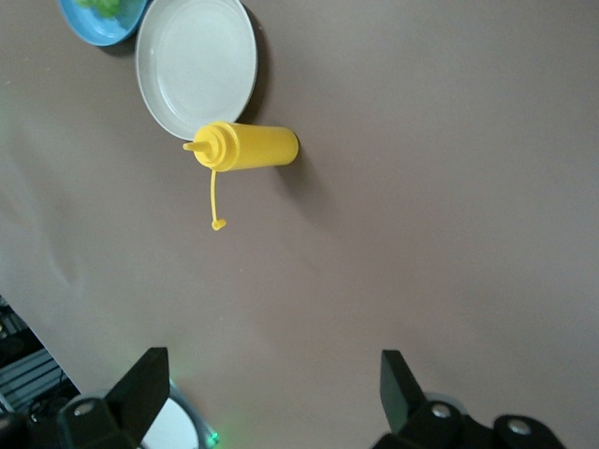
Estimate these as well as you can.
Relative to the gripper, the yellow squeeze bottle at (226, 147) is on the left.
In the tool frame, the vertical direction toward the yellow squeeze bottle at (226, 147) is up.
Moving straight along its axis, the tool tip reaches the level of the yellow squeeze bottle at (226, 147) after 18.7 centimeters.
